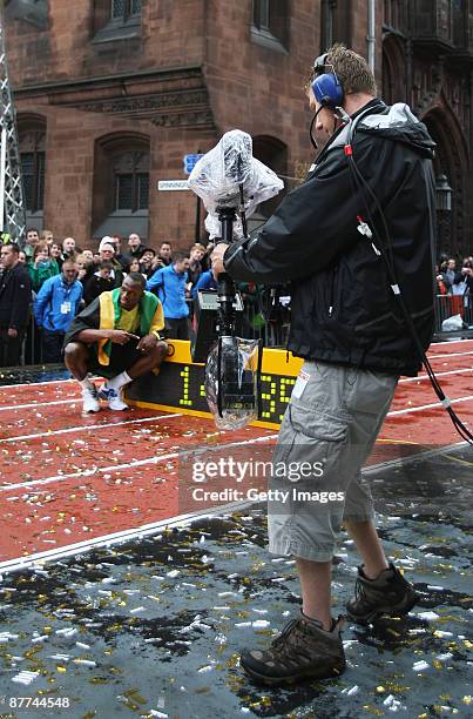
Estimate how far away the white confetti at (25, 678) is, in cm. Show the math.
Opposite edges: (13, 677), (36, 679)
True span: about 8.8 cm
Apparent span = sqrt((36 - 13)^2 + (679 - 677)^2) = 23 px
Focal length: about 880 px
Depth = focal length * true span / apparent span = 880 * 8.8 / 23 = 336.7 cm
